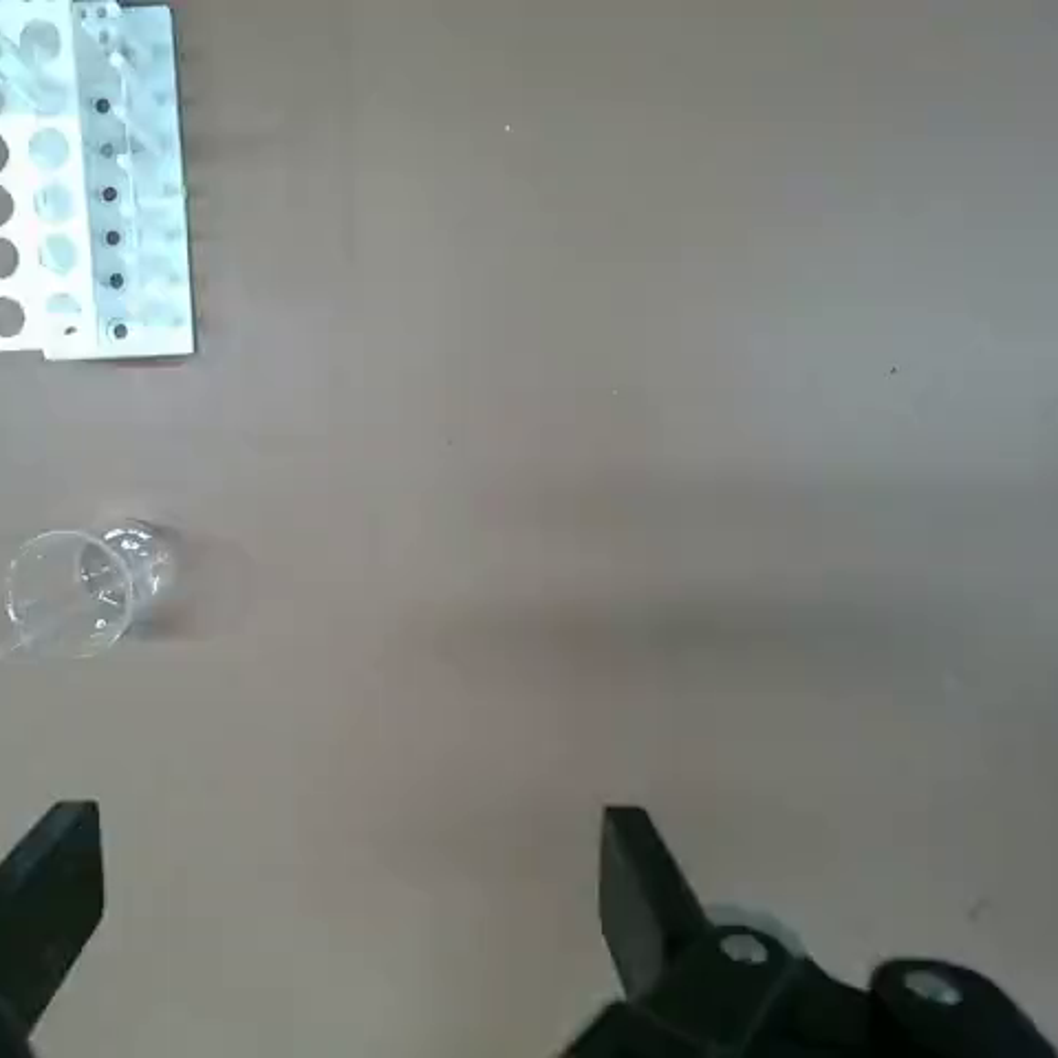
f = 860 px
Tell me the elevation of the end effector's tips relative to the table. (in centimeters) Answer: 44.2 cm
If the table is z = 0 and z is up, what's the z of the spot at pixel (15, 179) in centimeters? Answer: 10.1 cm
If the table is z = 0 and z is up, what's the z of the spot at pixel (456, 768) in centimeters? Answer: 0.0 cm
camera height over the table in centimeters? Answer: 58.9 cm
